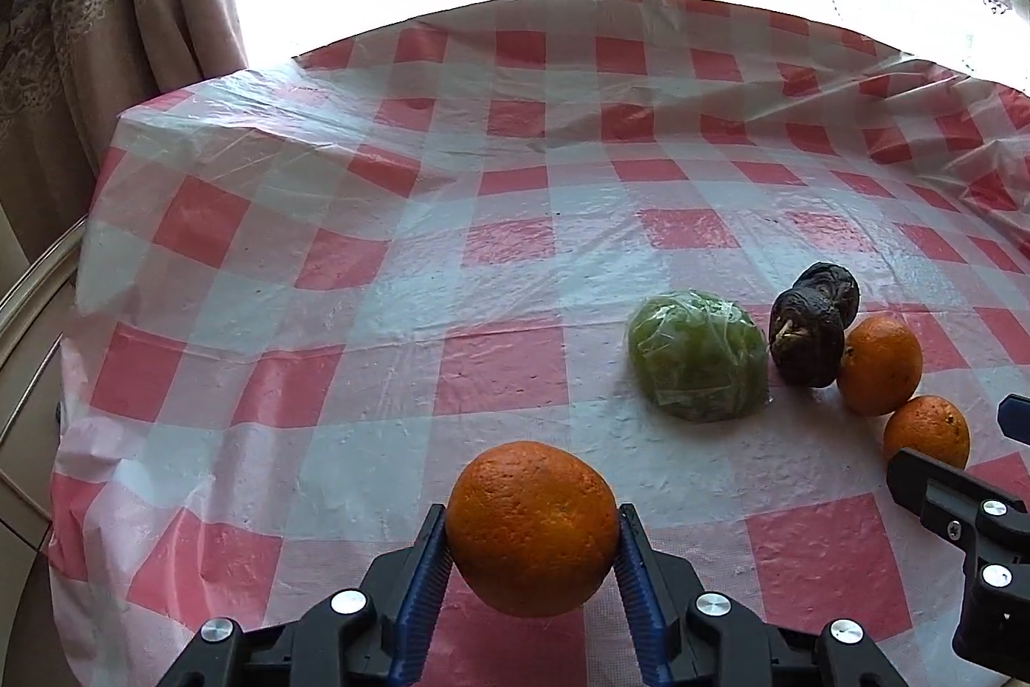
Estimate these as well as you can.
Against the orange near 533,527, in depth from the camera, the glossy red-and-white checked cloth near 503,271 is farther.
the on-screen vertical direction for getting the glossy red-and-white checked cloth near 503,271 to the orange near 533,527 is down
